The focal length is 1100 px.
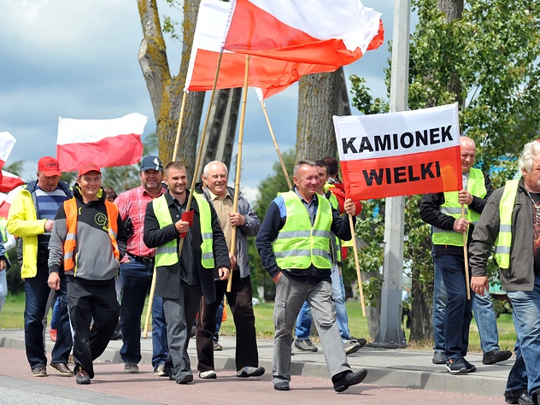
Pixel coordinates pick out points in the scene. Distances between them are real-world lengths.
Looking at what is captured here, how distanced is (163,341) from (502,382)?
11.7 ft

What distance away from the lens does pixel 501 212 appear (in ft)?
27.6

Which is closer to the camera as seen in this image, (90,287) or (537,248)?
(537,248)

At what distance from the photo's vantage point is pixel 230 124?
2111 centimetres

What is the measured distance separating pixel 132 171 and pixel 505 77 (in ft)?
184

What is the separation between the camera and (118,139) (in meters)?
16.2

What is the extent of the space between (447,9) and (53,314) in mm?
7724

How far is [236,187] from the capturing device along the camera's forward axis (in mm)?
10988

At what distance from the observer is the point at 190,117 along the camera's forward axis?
1906 centimetres

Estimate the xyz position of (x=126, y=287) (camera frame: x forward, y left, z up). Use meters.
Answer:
(11.83, 1.53, -0.91)

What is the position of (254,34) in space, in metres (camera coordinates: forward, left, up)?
(11.00, 0.16, 1.68)

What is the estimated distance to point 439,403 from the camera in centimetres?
907

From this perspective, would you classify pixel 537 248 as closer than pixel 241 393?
Yes

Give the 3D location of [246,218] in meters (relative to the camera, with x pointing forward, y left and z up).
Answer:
(11.25, 0.24, -0.16)

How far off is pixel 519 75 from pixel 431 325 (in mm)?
4302

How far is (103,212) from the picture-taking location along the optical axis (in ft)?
34.7

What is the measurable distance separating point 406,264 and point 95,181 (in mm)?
7461

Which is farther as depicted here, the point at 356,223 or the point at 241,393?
the point at 356,223

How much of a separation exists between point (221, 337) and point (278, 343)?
6697mm

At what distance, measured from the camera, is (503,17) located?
17.7 m

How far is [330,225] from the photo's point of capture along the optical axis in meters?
10.0

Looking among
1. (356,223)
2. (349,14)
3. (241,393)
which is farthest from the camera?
(356,223)

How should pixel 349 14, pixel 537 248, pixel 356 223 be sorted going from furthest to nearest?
pixel 356 223 → pixel 349 14 → pixel 537 248
